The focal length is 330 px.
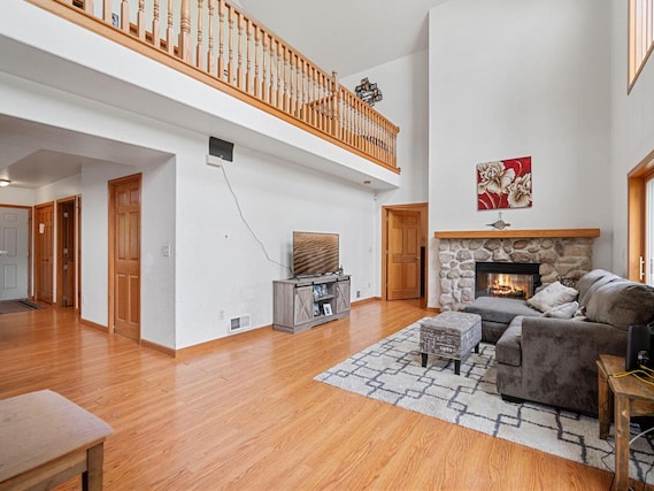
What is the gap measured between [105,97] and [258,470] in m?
2.93

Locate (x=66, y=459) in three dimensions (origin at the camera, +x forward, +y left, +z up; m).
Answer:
(1.01, 0.77, -0.63)

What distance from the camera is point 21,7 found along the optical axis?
196cm

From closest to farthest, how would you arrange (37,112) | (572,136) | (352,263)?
1. (37,112)
2. (572,136)
3. (352,263)

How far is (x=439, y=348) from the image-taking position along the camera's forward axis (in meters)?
2.93

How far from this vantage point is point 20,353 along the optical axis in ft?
11.9

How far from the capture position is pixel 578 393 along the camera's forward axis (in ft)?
7.01

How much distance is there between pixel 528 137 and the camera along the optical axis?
4.81 m

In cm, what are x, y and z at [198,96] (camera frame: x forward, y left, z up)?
(289, 110, 129)

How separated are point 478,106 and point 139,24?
470 cm

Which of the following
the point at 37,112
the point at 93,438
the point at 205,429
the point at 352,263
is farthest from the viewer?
the point at 352,263

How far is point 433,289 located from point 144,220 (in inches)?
176

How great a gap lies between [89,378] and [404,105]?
641 centimetres

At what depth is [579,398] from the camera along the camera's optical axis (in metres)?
2.13

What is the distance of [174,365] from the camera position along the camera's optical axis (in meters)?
3.27

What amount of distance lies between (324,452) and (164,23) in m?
5.96

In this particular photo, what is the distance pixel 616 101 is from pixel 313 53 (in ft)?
17.7

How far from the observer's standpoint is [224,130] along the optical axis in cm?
347

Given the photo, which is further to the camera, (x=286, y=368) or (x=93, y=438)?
(x=286, y=368)

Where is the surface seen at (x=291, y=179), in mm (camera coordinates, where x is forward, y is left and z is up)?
(4837, 512, 958)

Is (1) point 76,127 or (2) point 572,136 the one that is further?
(2) point 572,136

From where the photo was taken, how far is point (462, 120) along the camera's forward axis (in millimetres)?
5310
